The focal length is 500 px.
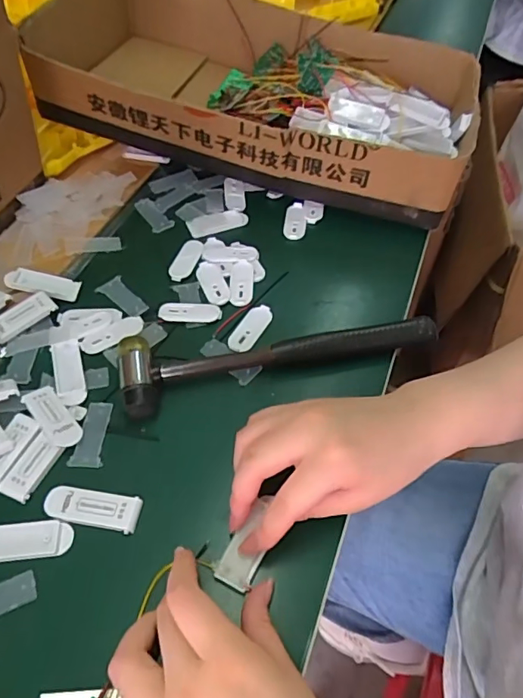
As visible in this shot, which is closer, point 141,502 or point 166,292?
point 141,502

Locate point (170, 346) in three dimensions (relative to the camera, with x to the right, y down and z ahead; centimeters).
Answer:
(-7.1, -0.2, 38.5)

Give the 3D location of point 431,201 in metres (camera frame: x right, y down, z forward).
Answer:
(0.148, -0.129, 0.438)

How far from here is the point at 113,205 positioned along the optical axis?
1.555 ft

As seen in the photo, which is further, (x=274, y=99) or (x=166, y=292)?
(x=274, y=99)

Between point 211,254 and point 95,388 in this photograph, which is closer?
point 95,388

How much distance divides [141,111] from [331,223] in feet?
0.662

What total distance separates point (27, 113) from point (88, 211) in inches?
3.59

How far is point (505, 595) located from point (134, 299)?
345 mm

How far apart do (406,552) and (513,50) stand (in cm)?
118.0

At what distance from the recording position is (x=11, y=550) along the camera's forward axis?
288 mm

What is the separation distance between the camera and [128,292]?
416 mm

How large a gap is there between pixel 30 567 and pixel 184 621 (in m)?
0.113

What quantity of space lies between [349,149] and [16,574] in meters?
0.391

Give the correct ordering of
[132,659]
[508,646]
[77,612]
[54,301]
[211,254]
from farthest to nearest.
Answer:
[211,254] → [54,301] → [508,646] → [77,612] → [132,659]

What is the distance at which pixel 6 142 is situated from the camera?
42.3 centimetres

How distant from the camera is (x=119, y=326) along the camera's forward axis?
1.290 ft

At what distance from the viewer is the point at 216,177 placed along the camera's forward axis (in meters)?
0.506

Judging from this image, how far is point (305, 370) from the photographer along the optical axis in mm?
372

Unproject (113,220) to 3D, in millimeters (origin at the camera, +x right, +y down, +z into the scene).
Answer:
(-140, -122, 471)

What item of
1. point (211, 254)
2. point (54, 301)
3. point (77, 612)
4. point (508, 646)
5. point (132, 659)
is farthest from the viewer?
point (211, 254)

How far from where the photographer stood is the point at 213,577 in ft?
0.923

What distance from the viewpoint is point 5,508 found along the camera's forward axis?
302 mm
